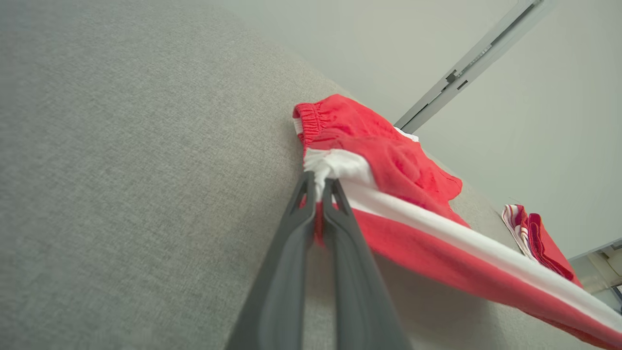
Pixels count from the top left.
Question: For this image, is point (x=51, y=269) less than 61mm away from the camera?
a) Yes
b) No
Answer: b

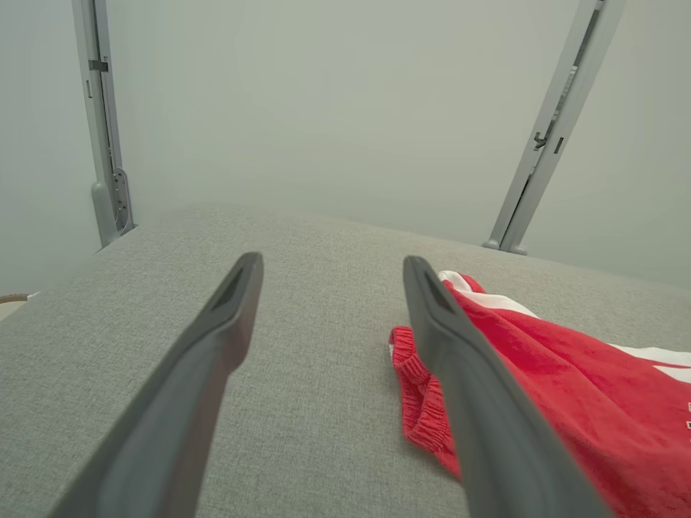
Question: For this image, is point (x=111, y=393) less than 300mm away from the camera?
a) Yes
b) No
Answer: a

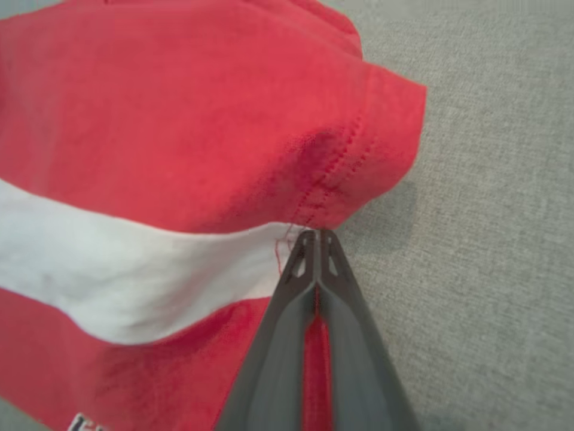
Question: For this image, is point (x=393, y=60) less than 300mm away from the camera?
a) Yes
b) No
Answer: a

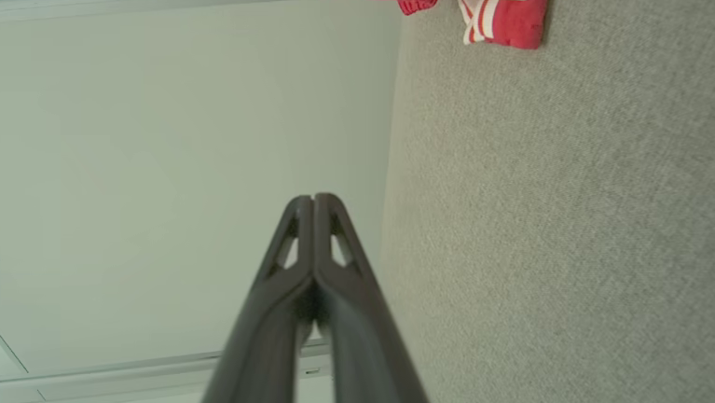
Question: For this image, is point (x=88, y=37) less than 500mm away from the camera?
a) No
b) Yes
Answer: a

